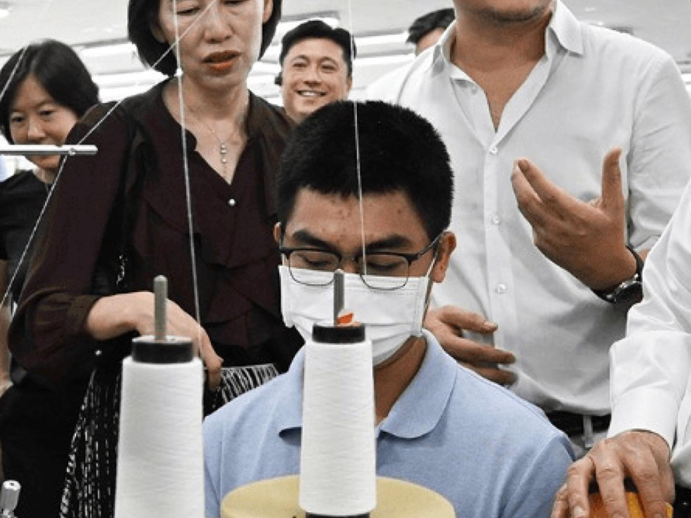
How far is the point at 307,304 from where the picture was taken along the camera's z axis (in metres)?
1.42

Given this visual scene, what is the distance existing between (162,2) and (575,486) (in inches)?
33.5

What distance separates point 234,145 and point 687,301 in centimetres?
69

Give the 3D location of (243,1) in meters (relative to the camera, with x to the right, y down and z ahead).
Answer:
(-0.14, -0.36, 1.55)

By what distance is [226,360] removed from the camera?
168 cm

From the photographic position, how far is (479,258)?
1.88 meters

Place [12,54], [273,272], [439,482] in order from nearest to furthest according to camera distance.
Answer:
1. [439,482]
2. [273,272]
3. [12,54]

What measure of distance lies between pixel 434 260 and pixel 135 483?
0.68 m

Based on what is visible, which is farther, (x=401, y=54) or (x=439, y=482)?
(x=401, y=54)

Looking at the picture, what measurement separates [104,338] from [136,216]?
18 centimetres

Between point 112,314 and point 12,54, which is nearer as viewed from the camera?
point 112,314

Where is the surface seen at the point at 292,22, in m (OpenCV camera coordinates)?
(-0.26, -1.19, 5.59)

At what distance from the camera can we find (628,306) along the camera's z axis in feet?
5.78

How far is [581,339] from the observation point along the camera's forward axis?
71.5 inches

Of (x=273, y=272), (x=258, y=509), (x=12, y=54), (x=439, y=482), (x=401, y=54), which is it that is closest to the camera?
(x=258, y=509)

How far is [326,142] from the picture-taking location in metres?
1.48

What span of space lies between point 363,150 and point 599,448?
0.50 m

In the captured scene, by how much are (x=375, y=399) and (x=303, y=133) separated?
374 mm

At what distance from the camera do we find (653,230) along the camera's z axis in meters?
1.82

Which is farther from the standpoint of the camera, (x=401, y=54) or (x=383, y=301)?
(x=401, y=54)

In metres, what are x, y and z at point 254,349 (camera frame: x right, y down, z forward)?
(-0.14, 0.14, 1.69)

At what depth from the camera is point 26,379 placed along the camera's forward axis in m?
1.90

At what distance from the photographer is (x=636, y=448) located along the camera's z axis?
4.05 feet
